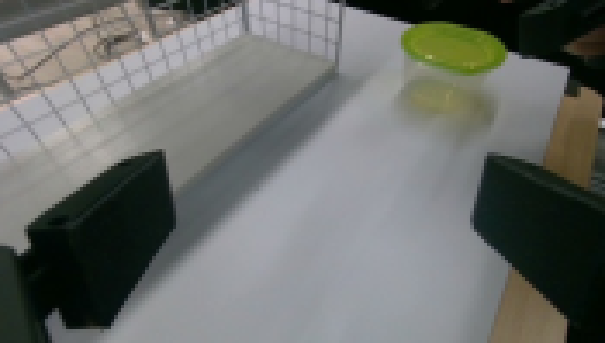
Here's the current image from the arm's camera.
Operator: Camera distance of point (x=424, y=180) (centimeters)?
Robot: 28.1 cm
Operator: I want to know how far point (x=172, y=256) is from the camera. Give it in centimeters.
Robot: 22.7 cm
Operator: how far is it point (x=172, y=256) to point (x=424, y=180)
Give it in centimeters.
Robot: 21.8 cm
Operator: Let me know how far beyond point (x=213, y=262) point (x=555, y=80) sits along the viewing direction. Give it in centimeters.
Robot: 16.9 cm
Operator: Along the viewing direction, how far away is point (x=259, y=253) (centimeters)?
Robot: 23.1 cm
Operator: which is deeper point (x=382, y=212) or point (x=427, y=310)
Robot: Point (x=382, y=212)
